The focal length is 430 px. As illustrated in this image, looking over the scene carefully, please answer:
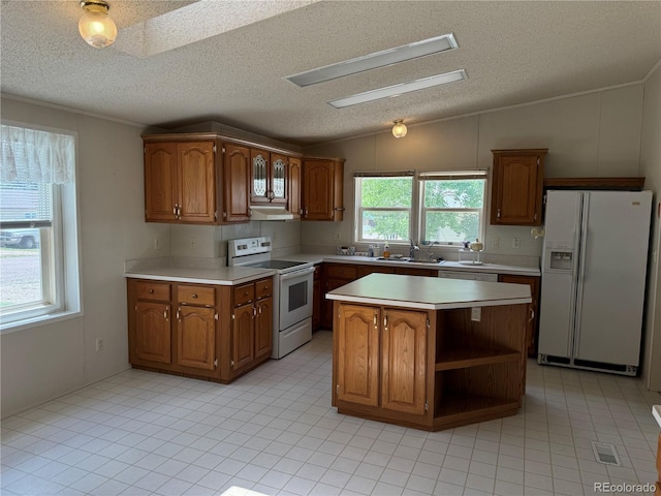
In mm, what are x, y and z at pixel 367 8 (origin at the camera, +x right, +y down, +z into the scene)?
(197, -1286, 2322)

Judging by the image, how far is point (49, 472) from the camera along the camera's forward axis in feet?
8.00

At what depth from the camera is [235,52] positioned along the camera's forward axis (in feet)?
8.76

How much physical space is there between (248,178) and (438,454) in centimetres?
290

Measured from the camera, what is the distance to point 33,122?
3109 mm

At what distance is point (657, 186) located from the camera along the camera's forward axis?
388 centimetres

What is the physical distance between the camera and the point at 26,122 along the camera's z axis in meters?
3.06

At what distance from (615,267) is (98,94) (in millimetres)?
4614

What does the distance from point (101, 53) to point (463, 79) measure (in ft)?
9.36

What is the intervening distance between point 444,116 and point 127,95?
3502mm

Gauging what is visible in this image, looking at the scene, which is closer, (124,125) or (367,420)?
(367,420)

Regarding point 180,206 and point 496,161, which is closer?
point 180,206

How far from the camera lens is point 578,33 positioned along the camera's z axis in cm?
300

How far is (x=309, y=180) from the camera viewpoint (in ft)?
18.1

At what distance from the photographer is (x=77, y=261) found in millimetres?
3479

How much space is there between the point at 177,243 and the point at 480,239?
3.46 m

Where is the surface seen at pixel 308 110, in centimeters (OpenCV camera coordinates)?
(-22, -134, 420)

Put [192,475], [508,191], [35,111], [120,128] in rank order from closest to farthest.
[192,475] → [35,111] → [120,128] → [508,191]

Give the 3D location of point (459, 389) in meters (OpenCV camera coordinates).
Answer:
(1.03, 1.13, 3.46)

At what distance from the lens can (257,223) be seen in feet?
16.3

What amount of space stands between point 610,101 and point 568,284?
2022 mm

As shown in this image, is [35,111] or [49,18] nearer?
[49,18]

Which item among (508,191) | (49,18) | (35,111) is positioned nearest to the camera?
(49,18)
